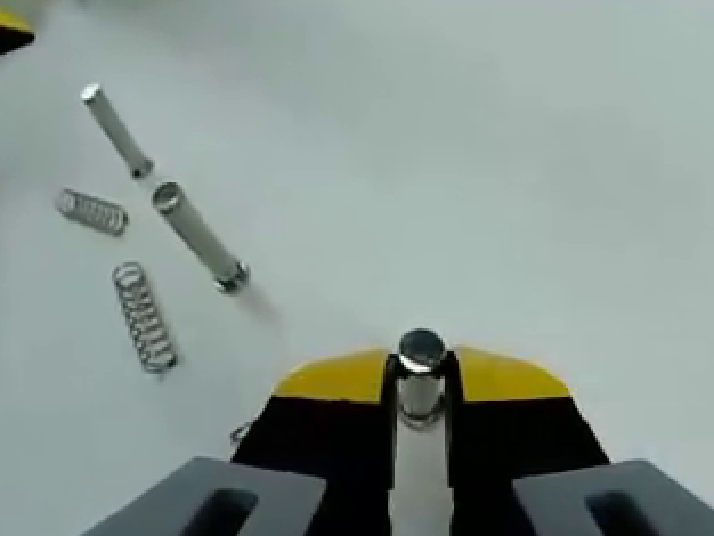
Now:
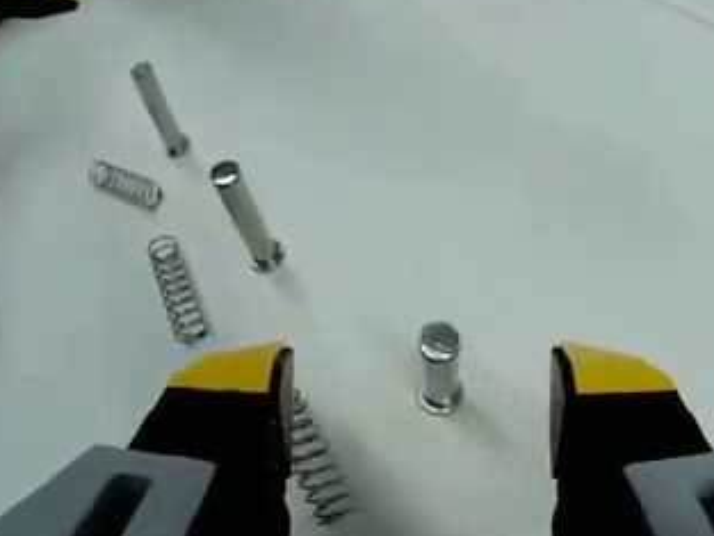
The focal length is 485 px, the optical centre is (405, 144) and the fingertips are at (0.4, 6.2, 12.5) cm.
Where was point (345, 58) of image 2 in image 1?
[310, 55]
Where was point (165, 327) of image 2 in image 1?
[133, 357]
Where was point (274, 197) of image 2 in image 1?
[238, 211]
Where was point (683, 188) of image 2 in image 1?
[680, 160]
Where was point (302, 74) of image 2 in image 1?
[265, 77]
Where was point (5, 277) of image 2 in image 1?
out of view
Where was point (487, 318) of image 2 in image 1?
[466, 319]
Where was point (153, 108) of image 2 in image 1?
[112, 132]
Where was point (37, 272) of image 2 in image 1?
[15, 309]
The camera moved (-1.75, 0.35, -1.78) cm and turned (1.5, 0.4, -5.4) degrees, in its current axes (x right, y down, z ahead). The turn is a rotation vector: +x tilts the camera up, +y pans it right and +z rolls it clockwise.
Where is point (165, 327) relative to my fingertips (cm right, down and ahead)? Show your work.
Same point in image 1: (133, 357)
Lens distortion: too large to triangulate
Depth by eye ≈ 18.2 cm
Right of the camera ≈ -10.5 cm
Down from the camera ≈ 8.0 cm
Offset = (right, down, depth) - fingertips = (-10.5, 8.0, 18.2) - (0.4, 6.2, 12.5) = (-10.9, 1.8, 5.7) cm
Between the fingers? no
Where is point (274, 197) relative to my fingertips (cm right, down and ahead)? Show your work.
Same point in image 1: (238, 211)
Lens distortion: too large to triangulate
Depth by eye ≈ 23.1 cm
Right of the camera ≈ -6.4 cm
Down from the camera ≈ 2.6 cm
Offset = (right, down, depth) - fingertips = (-6.4, 2.6, 23.1) - (0.4, 6.2, 12.5) = (-6.8, -3.6, 10.6) cm
Between the fingers? no
